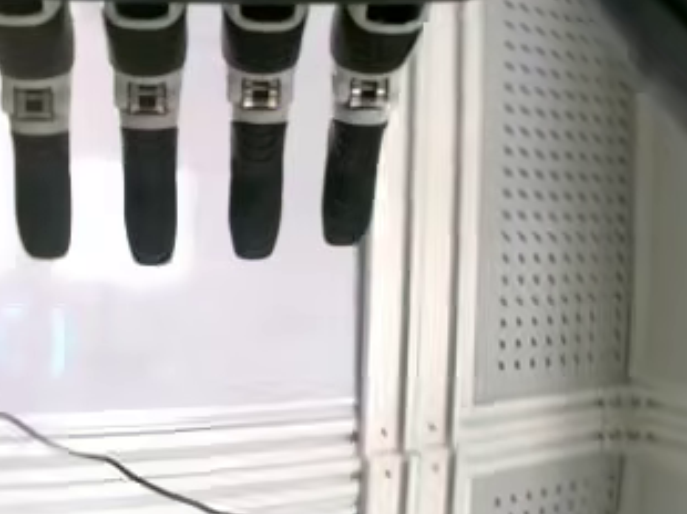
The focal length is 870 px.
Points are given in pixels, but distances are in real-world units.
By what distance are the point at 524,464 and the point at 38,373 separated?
0.463 m

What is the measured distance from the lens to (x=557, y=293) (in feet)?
2.761

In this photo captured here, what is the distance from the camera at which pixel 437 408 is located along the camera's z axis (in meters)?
0.765

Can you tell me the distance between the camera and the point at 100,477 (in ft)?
2.120

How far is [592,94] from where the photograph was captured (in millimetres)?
873

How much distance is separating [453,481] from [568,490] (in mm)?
153

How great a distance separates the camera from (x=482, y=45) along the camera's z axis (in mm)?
792

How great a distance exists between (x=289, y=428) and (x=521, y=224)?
29.1 centimetres

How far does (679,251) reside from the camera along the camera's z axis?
0.861m

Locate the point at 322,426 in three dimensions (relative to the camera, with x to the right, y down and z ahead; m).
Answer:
(-0.016, 0.143, 0.730)

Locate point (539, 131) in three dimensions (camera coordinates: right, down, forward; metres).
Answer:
(0.191, -0.119, 0.830)

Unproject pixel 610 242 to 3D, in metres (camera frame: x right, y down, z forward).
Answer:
(0.277, -0.012, 0.884)

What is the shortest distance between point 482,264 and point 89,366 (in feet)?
1.177

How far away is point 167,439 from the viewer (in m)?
0.673

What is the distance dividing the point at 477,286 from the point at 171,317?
0.280 m

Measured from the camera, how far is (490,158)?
0.795m

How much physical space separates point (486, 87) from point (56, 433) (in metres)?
0.483

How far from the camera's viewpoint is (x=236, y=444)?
0.697m
